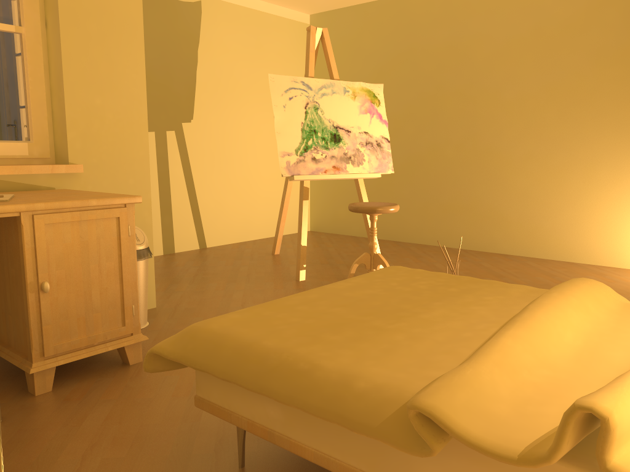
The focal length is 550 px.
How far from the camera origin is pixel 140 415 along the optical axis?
1.88 metres

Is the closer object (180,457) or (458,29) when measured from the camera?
(180,457)

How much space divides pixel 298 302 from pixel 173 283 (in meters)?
2.26

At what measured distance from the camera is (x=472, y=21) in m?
4.83

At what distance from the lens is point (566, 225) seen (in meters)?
4.52

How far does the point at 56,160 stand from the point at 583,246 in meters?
3.92

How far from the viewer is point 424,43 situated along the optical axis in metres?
5.15

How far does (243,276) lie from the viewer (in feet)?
13.1

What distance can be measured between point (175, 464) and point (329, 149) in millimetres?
2795

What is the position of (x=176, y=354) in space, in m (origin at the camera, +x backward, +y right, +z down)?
(-1.47, -0.37, 0.32)

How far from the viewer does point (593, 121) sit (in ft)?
14.1

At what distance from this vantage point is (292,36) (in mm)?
5821

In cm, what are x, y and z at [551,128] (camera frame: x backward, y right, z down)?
(-450, 195, -89)

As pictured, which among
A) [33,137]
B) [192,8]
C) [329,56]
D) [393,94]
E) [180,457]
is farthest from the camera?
[393,94]

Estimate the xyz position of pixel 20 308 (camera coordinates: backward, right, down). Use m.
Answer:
(-2.07, -1.12, 0.27)

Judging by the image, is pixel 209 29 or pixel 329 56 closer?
pixel 329 56

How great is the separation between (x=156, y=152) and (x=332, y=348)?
149 inches

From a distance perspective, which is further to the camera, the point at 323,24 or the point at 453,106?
the point at 323,24

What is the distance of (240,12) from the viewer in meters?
5.25

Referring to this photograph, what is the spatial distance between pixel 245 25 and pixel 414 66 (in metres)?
1.69

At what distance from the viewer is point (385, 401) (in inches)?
42.7

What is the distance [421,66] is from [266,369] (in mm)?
4508

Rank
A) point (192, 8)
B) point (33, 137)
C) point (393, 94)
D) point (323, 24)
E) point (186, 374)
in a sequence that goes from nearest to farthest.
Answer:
point (186, 374), point (33, 137), point (192, 8), point (393, 94), point (323, 24)
